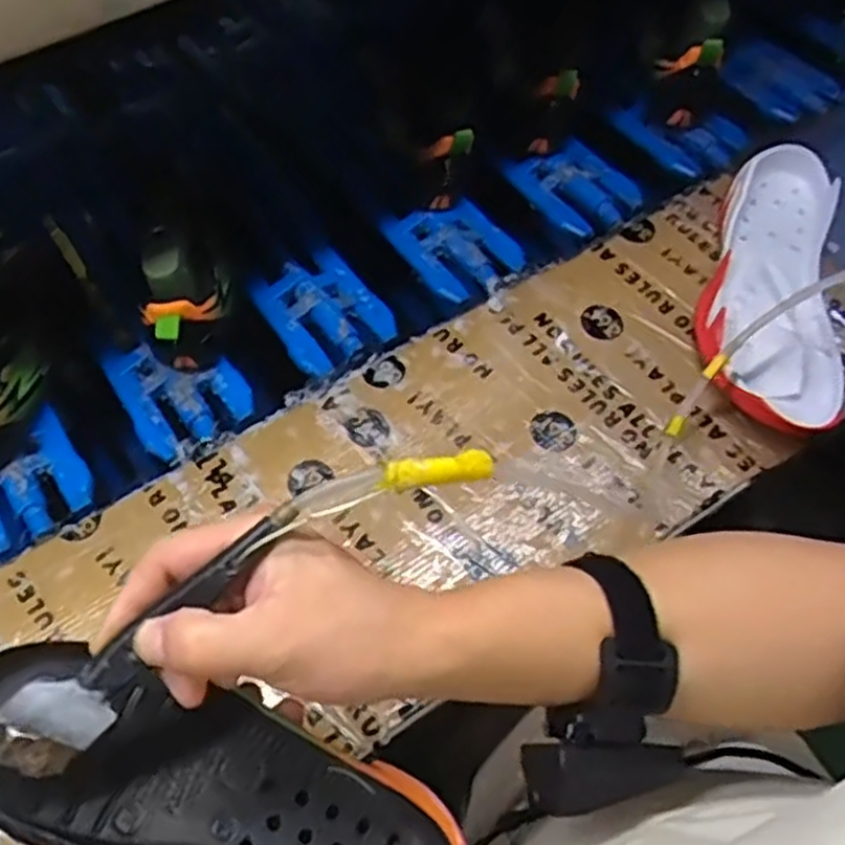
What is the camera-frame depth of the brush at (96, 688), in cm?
33.0
